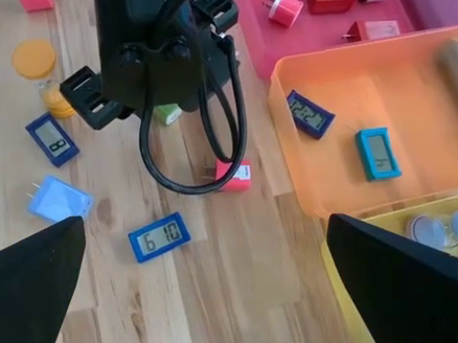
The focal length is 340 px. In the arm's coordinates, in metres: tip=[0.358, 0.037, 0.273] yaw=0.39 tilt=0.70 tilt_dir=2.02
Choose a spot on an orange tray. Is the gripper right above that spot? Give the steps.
Orange tray: at (382, 82)
Spot straight below the gripper: (202, 270)
Error right in the picture ≈ 0.244 m
Error up in the picture ≈ 0.240 m
Picture right, in the arm's axes = (cos(yaw), sin(yaw)) = (cos(0.39), sin(0.39)) = (0.925, 0.380)
Picture up, in the arm's axes = (-sin(yaw), cos(yaw)) = (-0.380, 0.925)
Move = error right × picture right + error up × picture up = 0.244 × (0.925, 0.380) + 0.240 × (-0.380, 0.925) = (0.135, 0.315) m
Goal = tip + move = (0.358, 0.037) + (0.135, 0.315) = (0.493, 0.352) m
Length of the move = √(0.135² + 0.315²) = 0.343 m
Lined up (within 0.02 m)? 0.343 ≥ 0.02, so no
